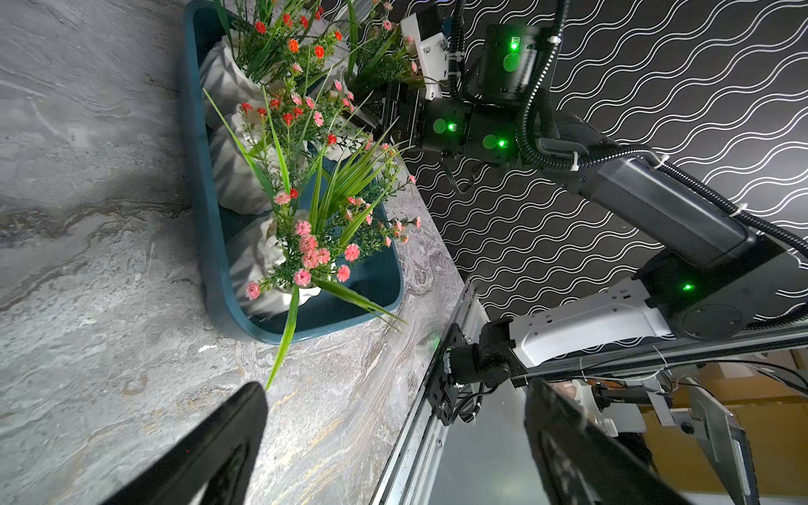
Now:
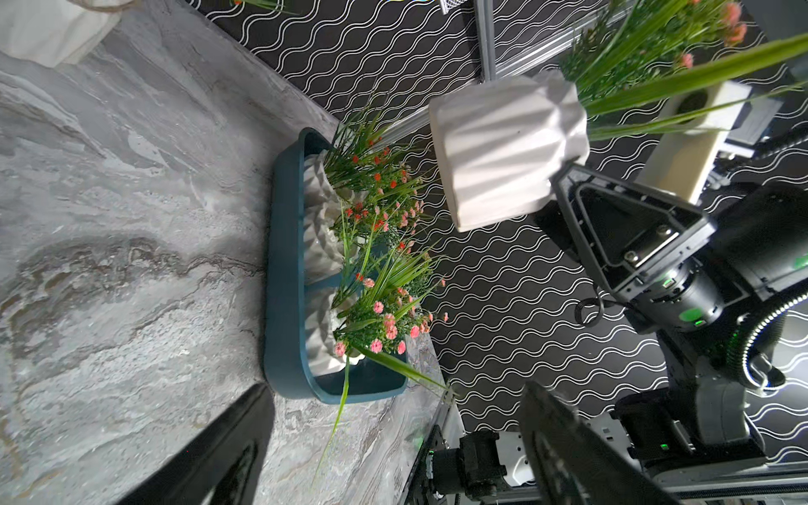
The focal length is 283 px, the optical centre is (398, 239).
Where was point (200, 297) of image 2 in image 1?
[97, 255]
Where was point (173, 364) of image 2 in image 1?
[73, 338]
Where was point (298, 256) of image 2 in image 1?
[205, 184]
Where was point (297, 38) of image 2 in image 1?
out of view
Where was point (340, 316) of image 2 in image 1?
[278, 246]
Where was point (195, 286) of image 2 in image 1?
[84, 244]
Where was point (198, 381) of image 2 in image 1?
[119, 348]
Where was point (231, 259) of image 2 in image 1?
[137, 202]
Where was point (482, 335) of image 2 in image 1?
[498, 228]
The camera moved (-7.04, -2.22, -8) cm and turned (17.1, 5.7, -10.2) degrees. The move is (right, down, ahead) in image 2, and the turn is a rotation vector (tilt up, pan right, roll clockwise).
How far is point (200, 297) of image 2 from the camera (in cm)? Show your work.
Match in image 1: (97, 255)
Lens distortion: small
Without the rotation = (97, 255) rotated by (-17.1, -5.7, 10.2) degrees = (11, 284)
Shift in x = 11 − 200 = -189 px
Pixels from centre = 11 − 398 = -387 px
Depth = (focal length × move right − pixels from centre × move ahead) ÷ shift = (283 × (-7.04) − (-387) × (-8)) ÷ (-189) = (-1992.32 − 3096) ÷ (-189) = -5088.32 ÷ (-189) = 26.9 cm
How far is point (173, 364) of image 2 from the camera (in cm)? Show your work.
Match in image 1: (73, 338)
Lens distortion: small
Without the rotation = (73, 338) rotated by (-17.1, -5.7, 10.2) degrees = (-85, 385)
Shift in x = -85 − 173 = -258 px
Pixels from centre = -85 − 398 = -483 px
Depth = (focal length × move right − pixels from centre × move ahead) ÷ shift = (283 × (-7.04) − (-483) × (-8)) ÷ (-258) = (-1992.32 − 3864) ÷ (-258) = -5856.32 ÷ (-258) = 22.7 cm
